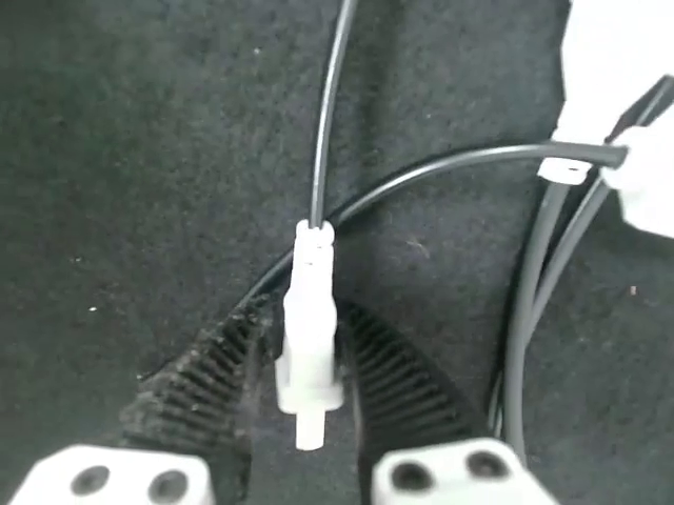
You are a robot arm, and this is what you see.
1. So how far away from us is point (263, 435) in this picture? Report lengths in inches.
roughly 5.6 inches
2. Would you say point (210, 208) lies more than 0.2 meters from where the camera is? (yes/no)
no
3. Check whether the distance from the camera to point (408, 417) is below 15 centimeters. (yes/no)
yes
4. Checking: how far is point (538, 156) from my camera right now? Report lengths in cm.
roughly 9.7 centimeters
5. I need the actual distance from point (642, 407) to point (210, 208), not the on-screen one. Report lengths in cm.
roughly 12.8 centimeters
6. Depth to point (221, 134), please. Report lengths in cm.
roughly 10.5 centimeters
